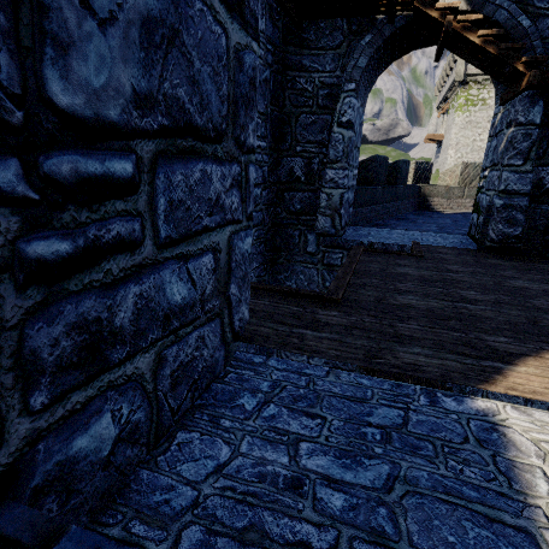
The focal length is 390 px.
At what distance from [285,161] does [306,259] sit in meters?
2.18

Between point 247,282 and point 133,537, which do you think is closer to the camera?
point 133,537

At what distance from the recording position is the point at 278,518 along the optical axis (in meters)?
1.53

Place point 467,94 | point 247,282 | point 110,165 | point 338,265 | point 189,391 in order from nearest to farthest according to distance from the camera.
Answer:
point 110,165 < point 189,391 < point 247,282 < point 338,265 < point 467,94

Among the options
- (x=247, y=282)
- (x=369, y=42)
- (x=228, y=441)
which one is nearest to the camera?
(x=228, y=441)

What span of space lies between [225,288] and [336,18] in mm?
7304

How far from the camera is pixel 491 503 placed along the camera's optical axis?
1702 millimetres

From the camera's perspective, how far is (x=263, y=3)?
685cm

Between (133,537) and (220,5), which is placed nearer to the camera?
(133,537)

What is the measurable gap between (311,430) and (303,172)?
7088mm

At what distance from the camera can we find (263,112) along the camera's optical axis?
7.52 meters

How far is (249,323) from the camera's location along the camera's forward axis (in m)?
3.50

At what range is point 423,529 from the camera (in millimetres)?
1544

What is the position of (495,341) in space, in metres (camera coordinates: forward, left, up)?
(3.49, -1.95, -0.60)

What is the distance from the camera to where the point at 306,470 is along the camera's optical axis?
1810 mm

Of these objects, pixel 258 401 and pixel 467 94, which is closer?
pixel 258 401

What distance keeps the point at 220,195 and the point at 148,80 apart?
0.83 m

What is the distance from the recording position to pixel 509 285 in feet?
17.5

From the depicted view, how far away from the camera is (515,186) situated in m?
7.26

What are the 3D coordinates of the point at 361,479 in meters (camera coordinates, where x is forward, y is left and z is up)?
(1.78, -0.41, -0.97)

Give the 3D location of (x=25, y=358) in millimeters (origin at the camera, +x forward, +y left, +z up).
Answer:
(1079, 727, -246)

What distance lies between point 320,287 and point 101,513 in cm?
773

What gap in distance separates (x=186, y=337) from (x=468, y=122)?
43.1 metres
